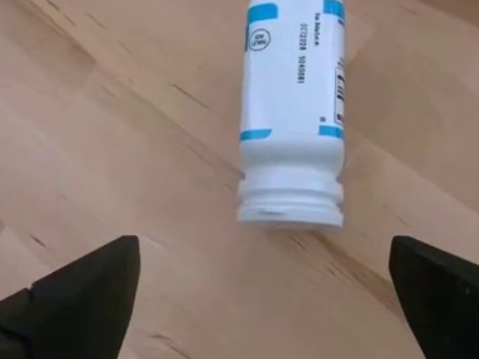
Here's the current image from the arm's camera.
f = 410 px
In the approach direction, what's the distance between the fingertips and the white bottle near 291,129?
about 3.9cm
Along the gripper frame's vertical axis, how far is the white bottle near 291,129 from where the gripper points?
2.3cm up
